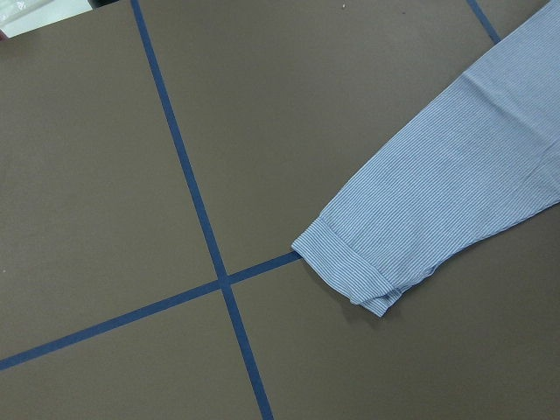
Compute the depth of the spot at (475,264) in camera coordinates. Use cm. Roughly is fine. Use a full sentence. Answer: The camera sees the spot at (475,264) at a depth of 42 centimetres.
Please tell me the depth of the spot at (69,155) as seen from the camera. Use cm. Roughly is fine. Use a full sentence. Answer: From the lens, the spot at (69,155) is about 47 centimetres away.
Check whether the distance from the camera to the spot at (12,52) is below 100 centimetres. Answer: yes
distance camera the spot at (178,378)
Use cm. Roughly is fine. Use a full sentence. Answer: The spot at (178,378) sits 40 centimetres from the camera.
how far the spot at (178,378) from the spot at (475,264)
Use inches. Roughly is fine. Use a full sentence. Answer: The distance of the spot at (178,378) from the spot at (475,264) is about 12 inches.
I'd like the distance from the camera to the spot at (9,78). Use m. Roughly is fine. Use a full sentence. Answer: Relative to the camera, the spot at (9,78) sits at a depth of 0.50 metres.
